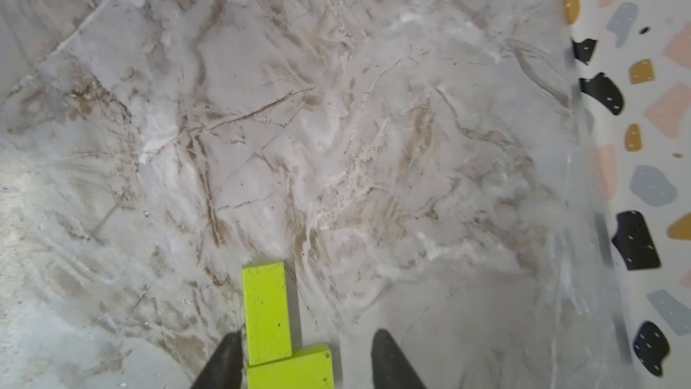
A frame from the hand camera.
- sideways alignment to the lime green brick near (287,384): left by 1.5cm
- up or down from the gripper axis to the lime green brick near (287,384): down
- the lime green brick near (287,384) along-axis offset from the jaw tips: 7.2cm
